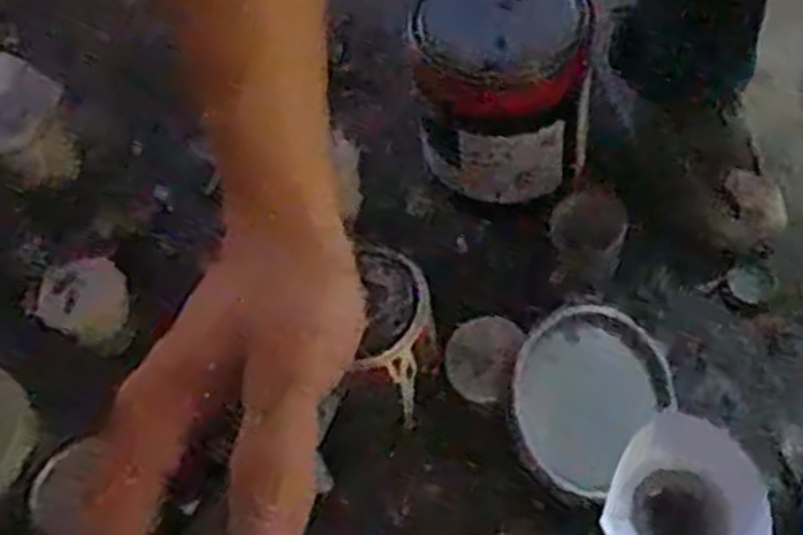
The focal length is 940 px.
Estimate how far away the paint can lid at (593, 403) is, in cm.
73.5
